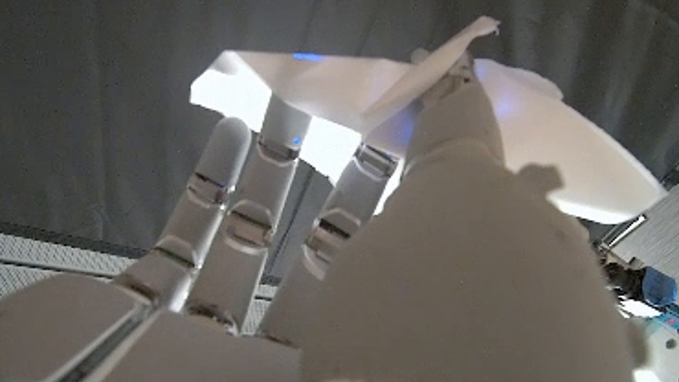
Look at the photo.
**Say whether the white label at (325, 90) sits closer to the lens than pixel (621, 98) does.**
Yep.

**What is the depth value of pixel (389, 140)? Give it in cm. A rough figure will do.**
Roughly 13 cm.

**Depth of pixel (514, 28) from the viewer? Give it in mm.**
Roughly 726 mm.

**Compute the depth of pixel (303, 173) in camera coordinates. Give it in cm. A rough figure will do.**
Roughly 79 cm.

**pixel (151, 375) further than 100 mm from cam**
Nope.

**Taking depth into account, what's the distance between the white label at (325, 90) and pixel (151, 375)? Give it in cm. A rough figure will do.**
Roughly 10 cm.

